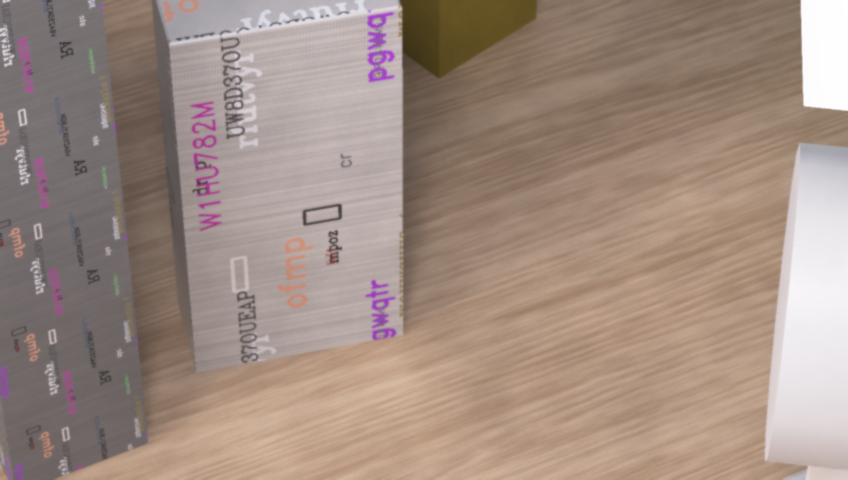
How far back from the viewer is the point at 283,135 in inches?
41.00

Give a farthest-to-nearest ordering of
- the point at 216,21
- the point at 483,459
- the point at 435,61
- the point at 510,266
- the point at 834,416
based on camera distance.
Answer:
1. the point at 435,61
2. the point at 510,266
3. the point at 483,459
4. the point at 216,21
5. the point at 834,416

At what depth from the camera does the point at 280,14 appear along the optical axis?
100.8cm

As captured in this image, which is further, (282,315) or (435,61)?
(435,61)

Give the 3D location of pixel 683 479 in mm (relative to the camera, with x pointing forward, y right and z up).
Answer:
(1084, 103, -95)

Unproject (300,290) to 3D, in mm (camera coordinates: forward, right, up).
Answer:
(1103, -50, -20)

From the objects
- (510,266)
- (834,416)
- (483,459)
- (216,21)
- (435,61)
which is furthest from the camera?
(435,61)

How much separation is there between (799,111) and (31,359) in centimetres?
39.1

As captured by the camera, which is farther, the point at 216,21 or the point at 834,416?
the point at 216,21

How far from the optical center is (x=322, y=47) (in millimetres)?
1015

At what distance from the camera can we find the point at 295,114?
1035mm

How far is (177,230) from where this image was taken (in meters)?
1.093

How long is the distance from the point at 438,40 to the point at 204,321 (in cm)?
20.4

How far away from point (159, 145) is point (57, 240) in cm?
22.7

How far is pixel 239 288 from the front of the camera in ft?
3.589

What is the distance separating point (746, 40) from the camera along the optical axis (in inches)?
50.00

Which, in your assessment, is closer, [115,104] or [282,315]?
[282,315]

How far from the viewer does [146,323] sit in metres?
1.143

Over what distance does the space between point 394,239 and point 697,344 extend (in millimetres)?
138

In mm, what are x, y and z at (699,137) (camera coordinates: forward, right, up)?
(1224, 123, 46)

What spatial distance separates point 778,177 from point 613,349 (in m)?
0.129

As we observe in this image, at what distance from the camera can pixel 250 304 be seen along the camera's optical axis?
110.2cm

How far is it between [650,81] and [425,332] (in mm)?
187
